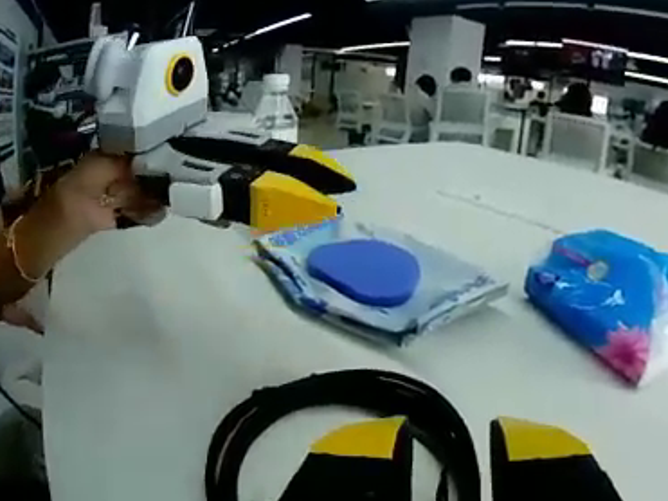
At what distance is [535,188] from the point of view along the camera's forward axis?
26.08 inches

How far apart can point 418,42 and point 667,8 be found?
3.358 m

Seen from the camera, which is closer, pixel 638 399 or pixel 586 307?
pixel 638 399

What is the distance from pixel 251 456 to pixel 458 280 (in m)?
0.201

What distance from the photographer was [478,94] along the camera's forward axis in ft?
8.642

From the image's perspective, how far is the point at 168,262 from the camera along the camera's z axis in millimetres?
376

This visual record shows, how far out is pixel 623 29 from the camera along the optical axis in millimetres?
3183

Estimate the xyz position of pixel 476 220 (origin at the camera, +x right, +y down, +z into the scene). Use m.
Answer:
(0.186, -0.040, 0.478)

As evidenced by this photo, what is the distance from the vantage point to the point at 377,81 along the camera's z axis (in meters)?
4.940

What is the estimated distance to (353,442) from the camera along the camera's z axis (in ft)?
0.306

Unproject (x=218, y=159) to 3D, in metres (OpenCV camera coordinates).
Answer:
(-0.079, -0.059, 0.243)

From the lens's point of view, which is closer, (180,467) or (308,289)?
(180,467)

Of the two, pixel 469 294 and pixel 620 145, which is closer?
pixel 469 294

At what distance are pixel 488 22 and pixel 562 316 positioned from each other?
5.610 meters

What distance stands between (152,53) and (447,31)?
5.273 metres

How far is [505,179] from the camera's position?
0.719 metres

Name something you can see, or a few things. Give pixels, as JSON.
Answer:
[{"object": "coiled black cable", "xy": [251, 435]}]

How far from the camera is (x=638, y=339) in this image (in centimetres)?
17.9
